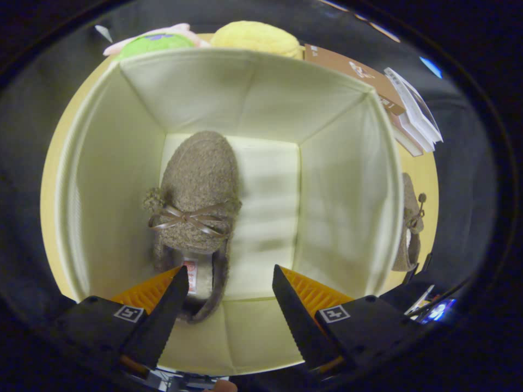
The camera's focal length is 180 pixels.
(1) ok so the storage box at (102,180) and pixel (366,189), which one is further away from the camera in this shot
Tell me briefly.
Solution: The more distant is pixel (366,189).
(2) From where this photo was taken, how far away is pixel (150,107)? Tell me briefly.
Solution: About 132 mm from the camera.
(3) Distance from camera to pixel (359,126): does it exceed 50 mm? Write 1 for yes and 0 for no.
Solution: 1
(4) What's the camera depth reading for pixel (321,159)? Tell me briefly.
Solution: Around 195 mm.
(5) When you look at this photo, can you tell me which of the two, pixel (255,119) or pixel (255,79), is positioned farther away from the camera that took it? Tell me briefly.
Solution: Pixel (255,119) is deeper.
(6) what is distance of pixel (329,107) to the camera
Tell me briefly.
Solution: The camera is 141 mm from pixel (329,107).
